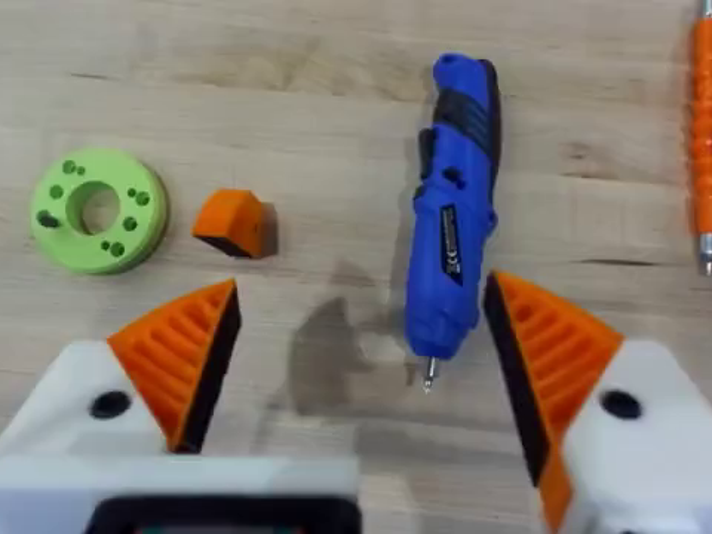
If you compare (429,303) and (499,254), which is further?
(499,254)

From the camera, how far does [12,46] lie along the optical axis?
0.409 m

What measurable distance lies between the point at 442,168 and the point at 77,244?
0.251m

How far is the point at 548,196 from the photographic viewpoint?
1.272 feet

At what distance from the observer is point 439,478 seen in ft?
1.196

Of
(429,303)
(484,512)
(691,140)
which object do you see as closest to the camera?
(429,303)

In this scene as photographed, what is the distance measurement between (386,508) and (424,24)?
1.140 feet

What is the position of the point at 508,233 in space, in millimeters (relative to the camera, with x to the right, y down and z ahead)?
(107, -24, 385)

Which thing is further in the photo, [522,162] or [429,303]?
[522,162]

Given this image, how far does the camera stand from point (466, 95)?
0.360 meters

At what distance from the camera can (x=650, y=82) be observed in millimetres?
399

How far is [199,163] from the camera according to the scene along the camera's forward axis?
1.295 ft

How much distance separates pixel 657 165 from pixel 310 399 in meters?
0.297

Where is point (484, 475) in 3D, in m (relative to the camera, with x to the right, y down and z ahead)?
(0.085, 0.139, 0.364)

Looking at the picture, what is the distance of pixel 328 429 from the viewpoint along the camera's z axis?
0.370 metres

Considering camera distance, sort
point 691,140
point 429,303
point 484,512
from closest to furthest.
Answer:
point 429,303, point 484,512, point 691,140

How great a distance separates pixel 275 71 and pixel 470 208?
7.14 inches

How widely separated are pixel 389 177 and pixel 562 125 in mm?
132

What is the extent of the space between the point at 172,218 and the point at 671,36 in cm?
39.2

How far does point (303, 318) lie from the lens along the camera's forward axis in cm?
37.9

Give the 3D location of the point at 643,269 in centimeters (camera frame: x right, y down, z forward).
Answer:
(20.0, 0.1, 38.0)

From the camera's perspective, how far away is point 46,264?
0.387 meters

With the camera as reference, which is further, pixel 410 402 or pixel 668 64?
pixel 668 64
